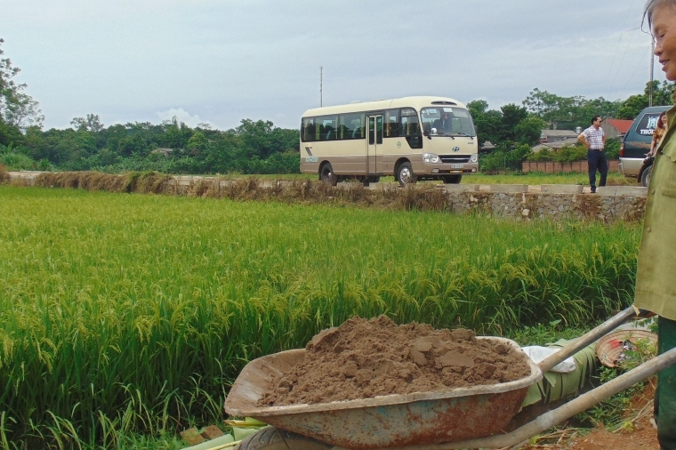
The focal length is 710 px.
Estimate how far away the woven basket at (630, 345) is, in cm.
427.0
